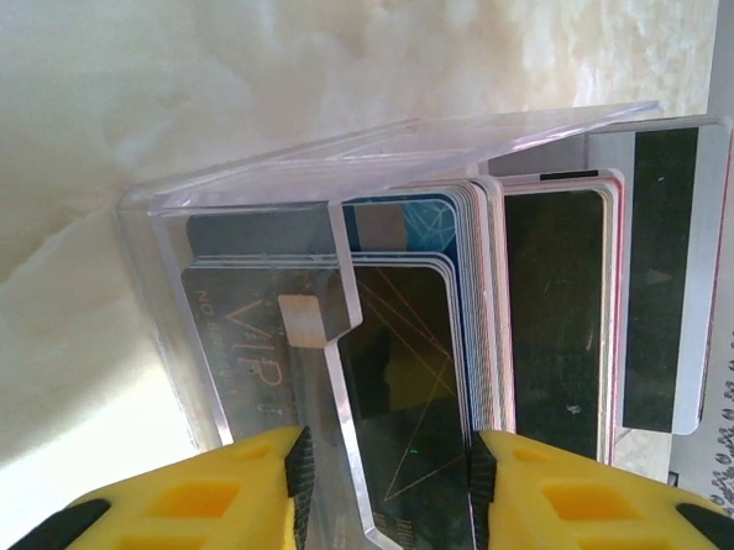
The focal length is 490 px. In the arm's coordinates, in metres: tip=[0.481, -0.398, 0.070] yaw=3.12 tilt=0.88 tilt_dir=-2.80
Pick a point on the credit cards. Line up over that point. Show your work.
Credit cards: pixel (556, 309)
Spot straight below the gripper: (391, 452)
Gap right in the picture ≈ 0.033 m
Gap up in the picture ≈ 0.025 m
Picture right, in the arm's axes = (cos(yaw), sin(yaw)) = (cos(3.12), sin(3.12)) = (-1.000, 0.022)
Picture up, in the arm's axes = (-sin(yaw), cos(yaw)) = (-0.022, -1.000)
Move = gap right * picture right + gap up * picture up = 0.033 * (-1.000, 0.022) + 0.025 * (-0.022, -1.000) = (-0.034, -0.024) m
Goal = tip + move = (0.481, -0.398) + (-0.034, -0.024) = (0.447, -0.422) m
Length of the move = sqrt((-0.034)^2 + (-0.024)^2) = 0.042 m
Lined up before moving (within 0.02 m)? 0.042 >= 0.02, so no
